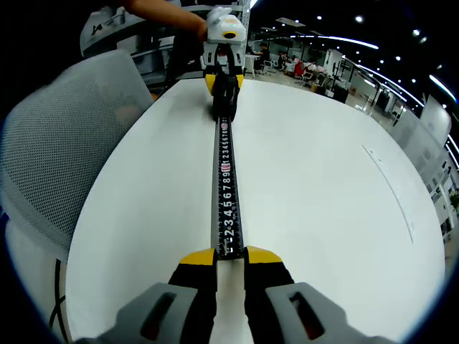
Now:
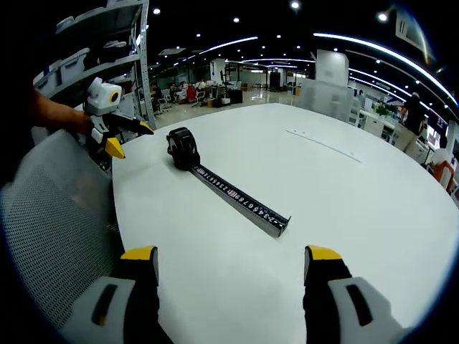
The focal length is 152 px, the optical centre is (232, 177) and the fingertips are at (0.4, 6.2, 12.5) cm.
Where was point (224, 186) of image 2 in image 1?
[226, 154]
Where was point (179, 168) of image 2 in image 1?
[212, 115]
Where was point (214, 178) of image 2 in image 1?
[227, 140]
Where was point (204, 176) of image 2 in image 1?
[221, 132]
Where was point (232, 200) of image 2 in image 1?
[217, 175]
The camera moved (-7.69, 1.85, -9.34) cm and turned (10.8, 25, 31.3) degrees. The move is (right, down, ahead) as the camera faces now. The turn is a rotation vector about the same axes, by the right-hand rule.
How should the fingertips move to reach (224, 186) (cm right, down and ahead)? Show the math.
Match in image 1: (226, 154)
Lens distortion: small
Without the rotation = (226, 154) rotated by (-10.8, -25, -31.3) degrees = (153, 208)
Disparity in x = 153 - 224 = -71 px
Pixels from centre = 153 - 232 = -79 px
Depth = (focal length * move right - pixels from centre * move ahead) / disparity = (152 * (-7.69) - (-79) * (-9.34)) / (-71) = (-1168.88 - 737.86) / (-71) = -1906.74 / (-71) = 26.9 cm
Right of the camera = (x - centre x) * depth / focal length = (224 - 232) * 26.9 / 152 = -1.4 cm
Down from the camera = (y - centre y) * depth / focal length = (186 - 177) * 26.9 / 152 = 1.6 cm
Offset = (right, down, depth) - fingertips = (-1.4, 1.6, 26.9) - (0.4, 6.2, 12.5) = (-1.8, -4.6, 14.4) cm
Between the fingers? no
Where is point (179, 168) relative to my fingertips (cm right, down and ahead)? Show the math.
Match in image 1: (212, 115)
Lens distortion: small
Without the rotation = (212, 115) rotated by (-10.8, -25, -31.3) degrees = (113, 178)
Disparity in x = 113 - 179 = -66 px
Pixels from centre = 113 - 232 = -119 px
Depth = (focal length * move right - pixels from centre * move ahead) / disparity = (152 * (-7.69) - (-119) * (-9.34)) / (-66) = (-1168.88 - 1111.46) / (-66) = -2280.34 / (-66) = 34.6 cm
Right of the camera ≈ -12.5 cm
Down from the camera ≈ -2.1 cm
Offset = (right, down, depth) - fingertips = (-12.5, -2.1, 34.6) - (0.4, 6.2, 12.5) = (-12.9, -8.3, 22.1) cm
Between the fingers? no
